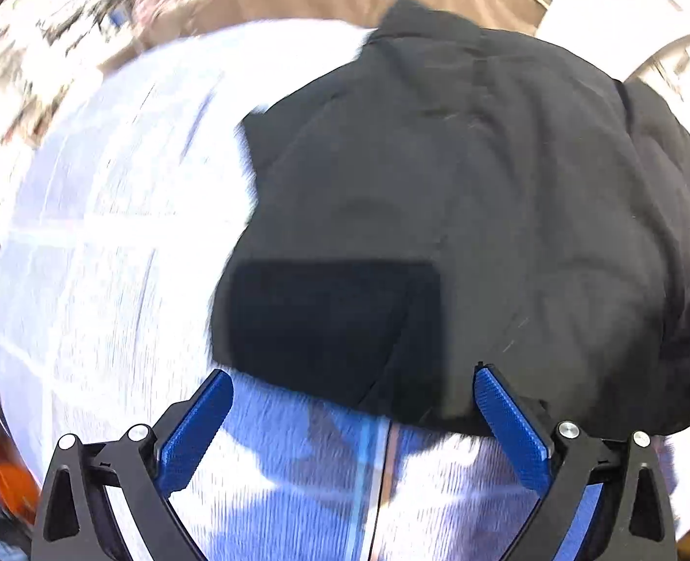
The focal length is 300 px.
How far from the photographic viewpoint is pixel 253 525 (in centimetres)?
16.4

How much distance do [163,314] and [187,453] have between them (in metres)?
0.17

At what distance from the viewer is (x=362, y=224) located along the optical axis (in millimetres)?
181

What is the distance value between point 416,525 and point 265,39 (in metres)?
0.55

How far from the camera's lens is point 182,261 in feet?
0.74

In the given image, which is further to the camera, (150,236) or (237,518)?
(150,236)

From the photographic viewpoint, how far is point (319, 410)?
187 mm

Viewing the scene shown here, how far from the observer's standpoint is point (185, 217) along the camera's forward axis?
235 mm

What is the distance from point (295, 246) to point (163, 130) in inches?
9.64

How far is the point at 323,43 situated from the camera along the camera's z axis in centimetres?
28.2

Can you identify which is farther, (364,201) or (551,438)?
(364,201)

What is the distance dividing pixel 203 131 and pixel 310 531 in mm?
371

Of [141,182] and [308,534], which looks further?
[141,182]

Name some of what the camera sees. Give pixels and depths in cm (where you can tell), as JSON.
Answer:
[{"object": "dark garment", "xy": [476, 208]}, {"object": "blue-and-white cloth-covered worktop", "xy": [111, 246], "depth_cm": 23.2}]

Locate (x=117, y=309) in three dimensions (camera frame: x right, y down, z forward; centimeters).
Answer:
(-20.7, 2.6, 21.4)

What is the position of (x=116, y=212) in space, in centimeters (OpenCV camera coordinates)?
(-24.1, -7.1, 24.2)

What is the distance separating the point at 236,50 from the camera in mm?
290

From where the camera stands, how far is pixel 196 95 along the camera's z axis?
0.888ft
